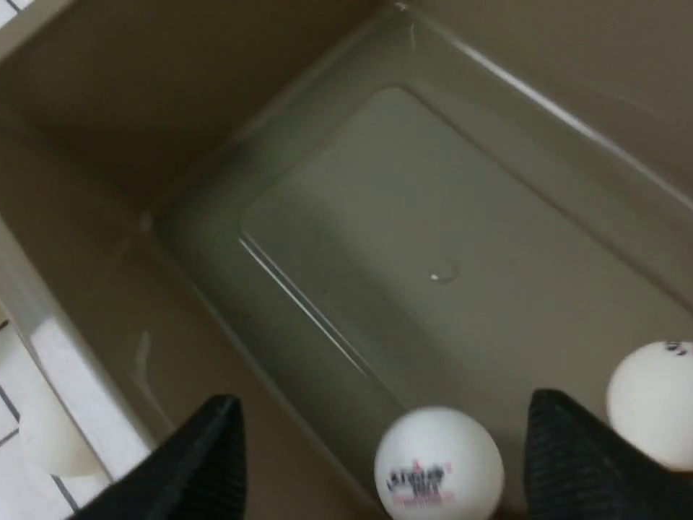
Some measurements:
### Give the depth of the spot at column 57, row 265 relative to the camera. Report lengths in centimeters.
Estimated at 20.5 centimeters.

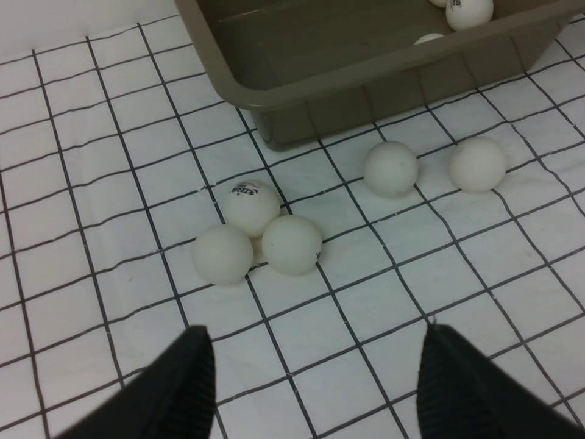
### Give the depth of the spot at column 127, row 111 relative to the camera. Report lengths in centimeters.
Estimated at 45.9 centimeters.

